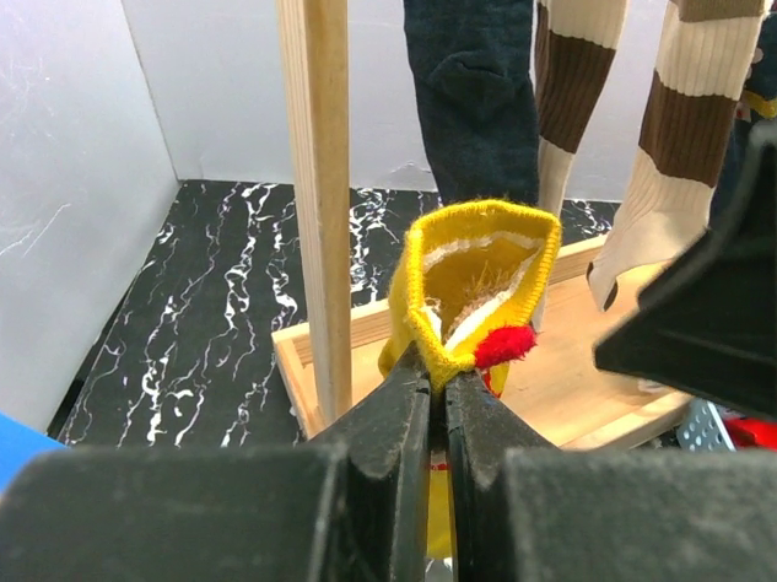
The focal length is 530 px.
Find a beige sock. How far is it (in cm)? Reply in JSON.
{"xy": [713, 20], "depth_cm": 29.7}
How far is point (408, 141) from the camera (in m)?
0.754
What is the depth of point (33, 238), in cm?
48.6
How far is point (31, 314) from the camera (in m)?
0.487
